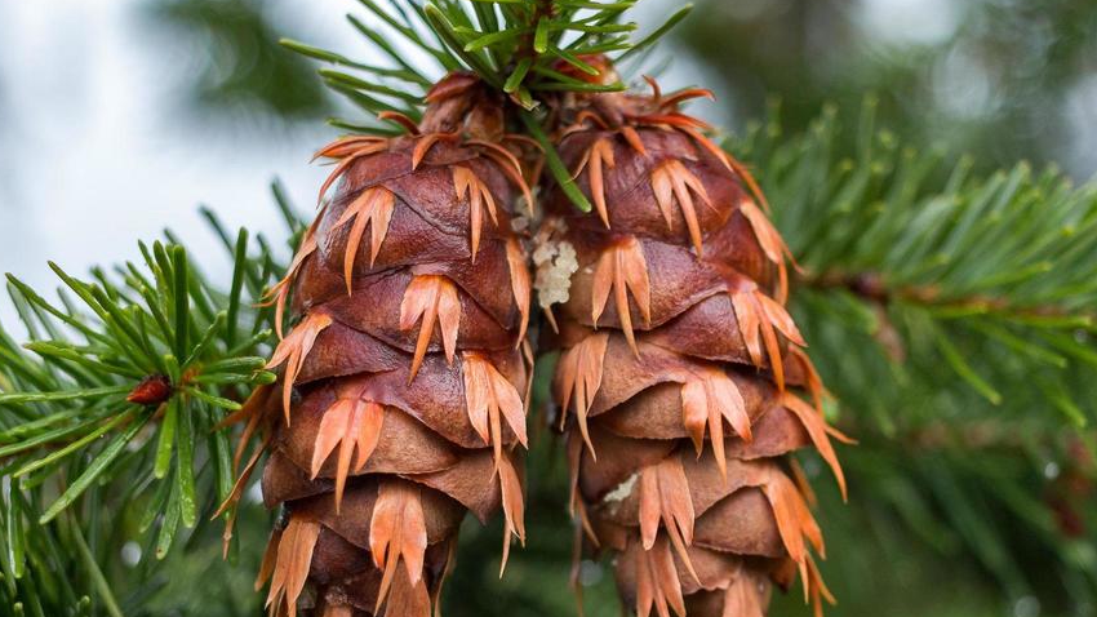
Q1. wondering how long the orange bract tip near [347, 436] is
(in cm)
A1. 1.2

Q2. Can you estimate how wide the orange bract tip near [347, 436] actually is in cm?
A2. 0.7

